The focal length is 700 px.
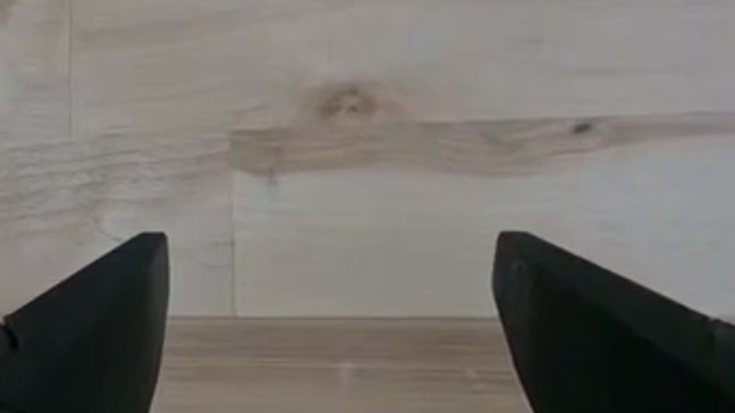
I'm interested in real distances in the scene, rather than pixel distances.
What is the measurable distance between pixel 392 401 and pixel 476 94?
0.079 m

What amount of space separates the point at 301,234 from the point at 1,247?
0.083 metres

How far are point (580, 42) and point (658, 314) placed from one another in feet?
0.358

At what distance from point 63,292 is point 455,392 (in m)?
0.120

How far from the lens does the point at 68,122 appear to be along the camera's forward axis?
0.180m

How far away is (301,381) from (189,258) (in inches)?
1.67

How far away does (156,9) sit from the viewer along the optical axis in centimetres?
17.8

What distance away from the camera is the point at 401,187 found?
0.585ft

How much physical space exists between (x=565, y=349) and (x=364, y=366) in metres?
0.095

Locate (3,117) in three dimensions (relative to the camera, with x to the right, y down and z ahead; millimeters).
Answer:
(-100, -24, 180)

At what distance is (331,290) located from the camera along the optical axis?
0.589 ft

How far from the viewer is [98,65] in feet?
0.588

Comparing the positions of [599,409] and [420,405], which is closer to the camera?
[599,409]

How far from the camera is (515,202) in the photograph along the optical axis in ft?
0.583

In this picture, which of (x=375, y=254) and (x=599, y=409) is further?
(x=375, y=254)

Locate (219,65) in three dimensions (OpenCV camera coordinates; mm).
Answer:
(-39, -37, 178)

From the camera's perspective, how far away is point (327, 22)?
6.98 inches

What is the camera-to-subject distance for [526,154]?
0.581ft

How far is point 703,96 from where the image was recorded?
0.176m

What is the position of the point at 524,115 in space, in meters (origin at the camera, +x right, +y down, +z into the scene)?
(0.038, -0.023, 0.177)
